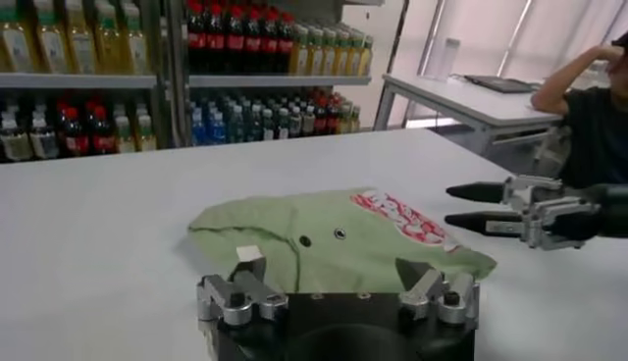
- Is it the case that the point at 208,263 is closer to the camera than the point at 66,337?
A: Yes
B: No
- B: No
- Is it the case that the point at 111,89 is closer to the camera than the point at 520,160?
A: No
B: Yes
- B: Yes
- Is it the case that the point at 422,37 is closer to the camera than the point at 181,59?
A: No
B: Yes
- A: No
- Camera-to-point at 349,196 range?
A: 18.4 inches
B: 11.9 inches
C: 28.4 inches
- A: 18.4 inches
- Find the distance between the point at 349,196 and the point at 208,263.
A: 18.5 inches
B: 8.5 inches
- B: 8.5 inches
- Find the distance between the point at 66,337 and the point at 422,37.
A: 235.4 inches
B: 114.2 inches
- B: 114.2 inches
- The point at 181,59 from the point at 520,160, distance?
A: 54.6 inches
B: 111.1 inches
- B: 111.1 inches
